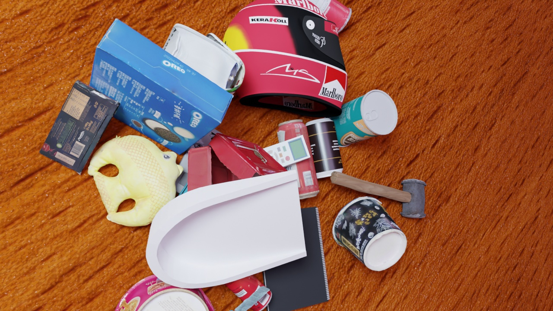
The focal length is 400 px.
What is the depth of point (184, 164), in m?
0.78
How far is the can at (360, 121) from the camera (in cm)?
91.2
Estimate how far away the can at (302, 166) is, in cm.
86.6
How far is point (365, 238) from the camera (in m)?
0.81
